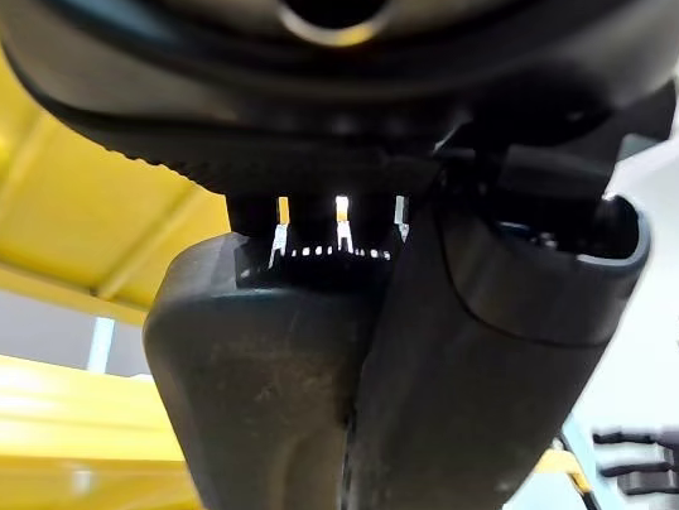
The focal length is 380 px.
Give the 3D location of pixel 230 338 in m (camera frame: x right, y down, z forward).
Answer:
(-0.023, 0.018, 0.082)

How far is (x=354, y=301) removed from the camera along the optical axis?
78 mm

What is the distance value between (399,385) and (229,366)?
3.8 cm

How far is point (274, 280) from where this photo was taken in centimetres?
8.1

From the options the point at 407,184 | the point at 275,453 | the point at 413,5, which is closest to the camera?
the point at 413,5

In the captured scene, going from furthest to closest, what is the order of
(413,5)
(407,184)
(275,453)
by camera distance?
(275,453), (407,184), (413,5)

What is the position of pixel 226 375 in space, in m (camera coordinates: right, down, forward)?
(-0.025, 0.027, 0.085)

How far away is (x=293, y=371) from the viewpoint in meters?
0.08

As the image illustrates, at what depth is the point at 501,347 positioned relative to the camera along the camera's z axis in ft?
0.20

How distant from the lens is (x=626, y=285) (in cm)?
5.6

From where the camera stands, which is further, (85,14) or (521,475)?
(521,475)

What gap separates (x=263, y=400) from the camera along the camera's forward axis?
0.09 meters

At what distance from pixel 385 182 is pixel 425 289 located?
0.064ft

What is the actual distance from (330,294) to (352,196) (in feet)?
0.07

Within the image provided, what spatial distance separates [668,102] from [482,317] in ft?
0.13

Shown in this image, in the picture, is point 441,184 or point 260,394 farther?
point 260,394

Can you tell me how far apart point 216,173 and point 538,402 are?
0.236 ft

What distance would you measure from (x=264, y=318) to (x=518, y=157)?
0.06 meters

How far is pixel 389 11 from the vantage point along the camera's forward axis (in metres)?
0.04

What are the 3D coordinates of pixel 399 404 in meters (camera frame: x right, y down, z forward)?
(0.011, 0.028, 0.072)

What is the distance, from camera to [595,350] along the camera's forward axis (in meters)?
0.06

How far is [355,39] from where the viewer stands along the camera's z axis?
0.152ft

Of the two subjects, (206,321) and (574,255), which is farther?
(206,321)
